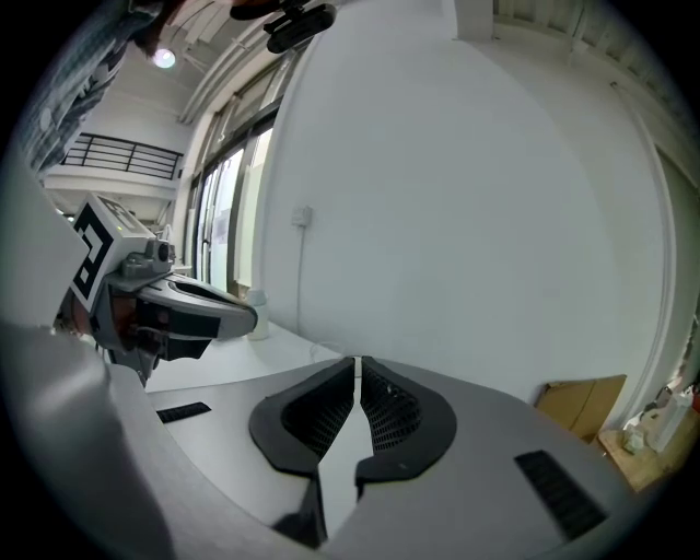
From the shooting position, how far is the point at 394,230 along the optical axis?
0.536 meters

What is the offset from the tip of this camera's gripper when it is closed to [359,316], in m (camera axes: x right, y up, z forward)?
(0.020, -0.090, 0.503)

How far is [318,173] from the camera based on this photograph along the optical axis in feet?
2.124

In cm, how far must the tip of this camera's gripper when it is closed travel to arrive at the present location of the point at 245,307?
10.6

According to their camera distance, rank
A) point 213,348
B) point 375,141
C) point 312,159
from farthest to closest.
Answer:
point 312,159
point 375,141
point 213,348

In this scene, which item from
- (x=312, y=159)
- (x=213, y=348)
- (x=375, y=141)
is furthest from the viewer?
(x=312, y=159)

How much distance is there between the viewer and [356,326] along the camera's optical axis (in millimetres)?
617

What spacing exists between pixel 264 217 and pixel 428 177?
2.606ft

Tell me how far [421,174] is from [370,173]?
18.7 centimetres

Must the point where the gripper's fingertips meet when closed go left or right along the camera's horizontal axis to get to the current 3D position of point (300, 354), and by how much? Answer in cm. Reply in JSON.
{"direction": "left", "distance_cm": 17.1}

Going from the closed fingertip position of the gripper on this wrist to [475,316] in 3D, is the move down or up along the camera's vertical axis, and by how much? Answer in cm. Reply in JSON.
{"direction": "down", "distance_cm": 6.6}

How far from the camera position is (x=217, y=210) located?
166.1 centimetres

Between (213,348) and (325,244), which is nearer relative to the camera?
(213,348)

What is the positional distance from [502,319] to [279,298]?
92.4cm

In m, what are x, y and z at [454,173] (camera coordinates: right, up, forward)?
(0.318, 0.340, 0.435)

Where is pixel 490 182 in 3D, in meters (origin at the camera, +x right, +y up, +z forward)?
(0.423, 0.303, 0.390)

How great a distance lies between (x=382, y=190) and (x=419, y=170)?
147 mm

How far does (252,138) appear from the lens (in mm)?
1278

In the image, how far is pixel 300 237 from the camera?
708 mm

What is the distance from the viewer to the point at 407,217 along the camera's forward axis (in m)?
0.514

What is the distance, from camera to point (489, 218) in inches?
16.01

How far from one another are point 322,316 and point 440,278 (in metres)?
0.480

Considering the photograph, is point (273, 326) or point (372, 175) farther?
point (273, 326)

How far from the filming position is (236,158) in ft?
4.737

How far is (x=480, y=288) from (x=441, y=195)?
31.5 cm

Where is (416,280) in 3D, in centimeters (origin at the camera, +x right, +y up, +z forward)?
(19.5, -0.7, 51.7)
